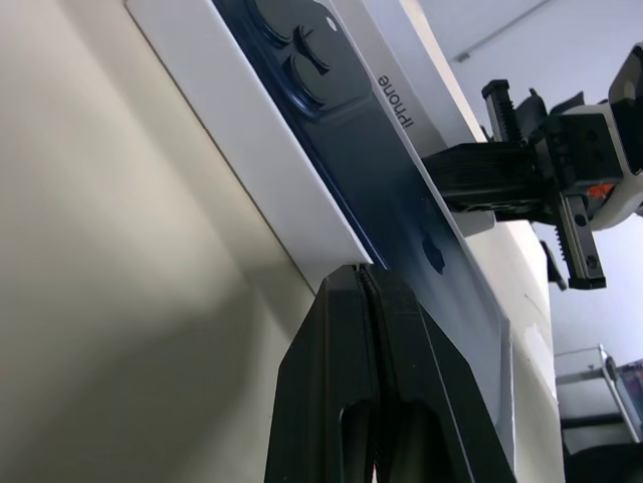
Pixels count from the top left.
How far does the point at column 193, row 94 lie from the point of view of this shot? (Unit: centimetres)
10.4 centimetres.
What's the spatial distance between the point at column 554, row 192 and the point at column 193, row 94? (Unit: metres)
0.176 metres.
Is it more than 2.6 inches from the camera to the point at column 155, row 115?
Yes.
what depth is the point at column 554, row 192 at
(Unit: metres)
0.194 metres.
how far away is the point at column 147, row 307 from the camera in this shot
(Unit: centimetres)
7.9 centimetres.
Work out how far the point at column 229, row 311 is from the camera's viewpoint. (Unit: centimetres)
9.4 centimetres.
